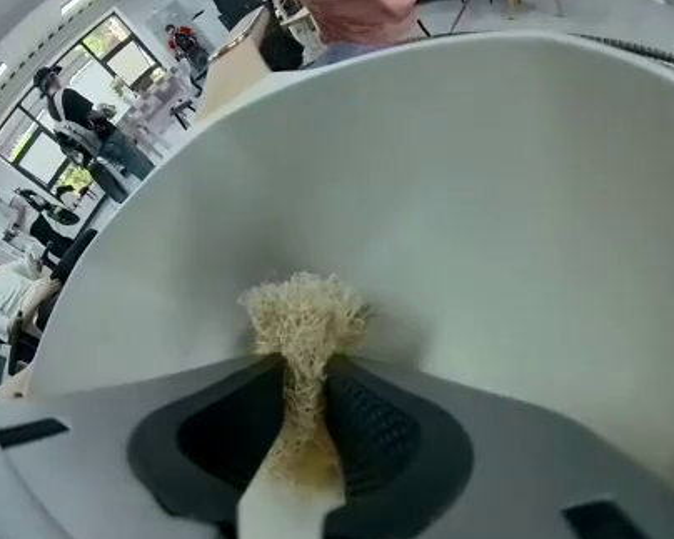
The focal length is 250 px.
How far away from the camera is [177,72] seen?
1526 mm

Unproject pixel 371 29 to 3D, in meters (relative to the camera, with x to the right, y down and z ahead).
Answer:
(0.236, -1.350, 1.063)

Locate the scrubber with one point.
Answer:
[304, 311]

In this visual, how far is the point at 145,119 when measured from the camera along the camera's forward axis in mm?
1534

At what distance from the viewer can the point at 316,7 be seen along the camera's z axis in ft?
3.344

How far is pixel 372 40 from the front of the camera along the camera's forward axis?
1144 mm

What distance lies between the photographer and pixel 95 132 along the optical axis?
54.69 inches

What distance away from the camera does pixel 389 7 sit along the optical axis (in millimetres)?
929

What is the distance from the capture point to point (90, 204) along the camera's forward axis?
348.6 cm

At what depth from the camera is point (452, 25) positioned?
1.380 metres
